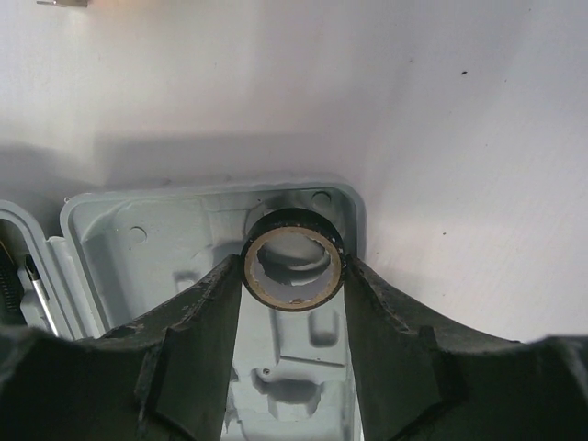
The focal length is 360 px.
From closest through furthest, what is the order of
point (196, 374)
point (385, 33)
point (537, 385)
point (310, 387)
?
point (537, 385) → point (196, 374) → point (385, 33) → point (310, 387)

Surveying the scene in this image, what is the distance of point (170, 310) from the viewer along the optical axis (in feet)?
0.288

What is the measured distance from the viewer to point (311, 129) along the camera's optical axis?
148mm

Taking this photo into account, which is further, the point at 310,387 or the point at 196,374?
the point at 310,387

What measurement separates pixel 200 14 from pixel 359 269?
109mm

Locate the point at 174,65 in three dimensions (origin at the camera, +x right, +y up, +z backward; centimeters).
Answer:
(-4.8, 6.0, -13.8)

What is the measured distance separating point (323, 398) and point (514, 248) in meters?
0.130

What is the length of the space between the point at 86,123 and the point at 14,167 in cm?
4.1

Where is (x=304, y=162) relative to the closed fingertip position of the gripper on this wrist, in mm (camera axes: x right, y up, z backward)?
(5, 42, -5)

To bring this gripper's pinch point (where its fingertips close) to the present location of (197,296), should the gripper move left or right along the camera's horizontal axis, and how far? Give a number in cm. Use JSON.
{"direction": "left", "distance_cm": 2.5}

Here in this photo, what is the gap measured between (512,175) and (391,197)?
0.176ft

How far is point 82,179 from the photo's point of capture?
157 mm

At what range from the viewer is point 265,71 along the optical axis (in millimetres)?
139

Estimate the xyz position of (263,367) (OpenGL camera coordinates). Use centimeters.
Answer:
(-1.8, -7.7, -18.6)

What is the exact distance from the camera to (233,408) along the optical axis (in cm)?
19.9

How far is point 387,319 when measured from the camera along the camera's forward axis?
8.3 cm

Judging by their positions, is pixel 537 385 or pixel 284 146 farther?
pixel 284 146

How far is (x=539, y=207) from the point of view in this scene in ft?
0.538

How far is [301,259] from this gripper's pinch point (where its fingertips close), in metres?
0.013

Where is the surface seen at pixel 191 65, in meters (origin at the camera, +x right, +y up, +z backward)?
(-0.041, 0.060, -0.138)

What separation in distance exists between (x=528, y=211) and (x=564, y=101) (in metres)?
0.049

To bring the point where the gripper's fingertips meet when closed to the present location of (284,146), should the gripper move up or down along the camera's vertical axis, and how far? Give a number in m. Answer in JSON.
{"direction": "up", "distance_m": 0.048}

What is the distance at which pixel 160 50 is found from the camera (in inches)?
5.34

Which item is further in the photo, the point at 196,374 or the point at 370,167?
the point at 370,167

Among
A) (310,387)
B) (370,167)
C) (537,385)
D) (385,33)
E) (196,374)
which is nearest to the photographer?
(537,385)

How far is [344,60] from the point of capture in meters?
0.137

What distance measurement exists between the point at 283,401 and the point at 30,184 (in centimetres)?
16.3
